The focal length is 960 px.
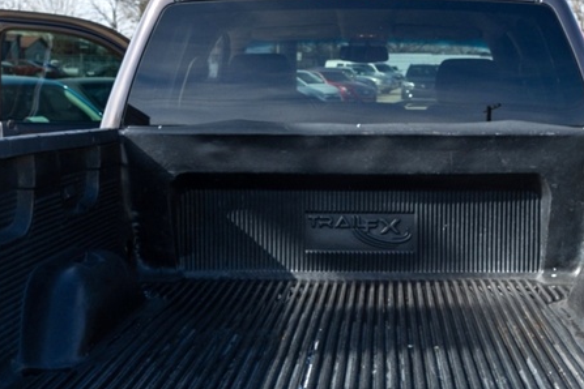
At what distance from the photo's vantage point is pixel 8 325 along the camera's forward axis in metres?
2.92

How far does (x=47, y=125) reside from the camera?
6.75 meters

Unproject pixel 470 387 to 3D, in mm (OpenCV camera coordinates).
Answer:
(536, 576, 2815)

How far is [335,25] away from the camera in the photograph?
395cm

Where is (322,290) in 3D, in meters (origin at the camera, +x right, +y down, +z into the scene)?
(0.12, 0.38, 3.82)

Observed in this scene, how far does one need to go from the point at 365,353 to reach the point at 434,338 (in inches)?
10.8

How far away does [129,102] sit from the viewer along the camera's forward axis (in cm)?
396

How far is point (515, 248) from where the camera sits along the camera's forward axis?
12.7 ft

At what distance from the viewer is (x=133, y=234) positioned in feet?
12.9

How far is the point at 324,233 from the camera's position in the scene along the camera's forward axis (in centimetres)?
395

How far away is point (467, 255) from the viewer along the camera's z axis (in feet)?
12.8

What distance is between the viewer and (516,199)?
385cm

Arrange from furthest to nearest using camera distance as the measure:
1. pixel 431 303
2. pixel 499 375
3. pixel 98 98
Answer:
1. pixel 98 98
2. pixel 431 303
3. pixel 499 375

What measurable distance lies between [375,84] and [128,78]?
1.00 m

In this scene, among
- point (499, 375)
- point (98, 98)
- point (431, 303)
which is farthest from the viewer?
point (98, 98)

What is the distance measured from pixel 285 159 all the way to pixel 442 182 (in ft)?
2.09

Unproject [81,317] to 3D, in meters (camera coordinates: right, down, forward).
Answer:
(-0.68, 0.40, 3.16)

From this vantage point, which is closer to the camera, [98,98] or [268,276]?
[268,276]

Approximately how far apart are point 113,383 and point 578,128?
6.74 ft

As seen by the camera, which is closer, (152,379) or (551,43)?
(152,379)

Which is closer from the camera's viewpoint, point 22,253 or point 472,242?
point 22,253

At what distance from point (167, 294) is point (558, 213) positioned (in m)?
1.58

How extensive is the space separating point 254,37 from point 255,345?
1.37m
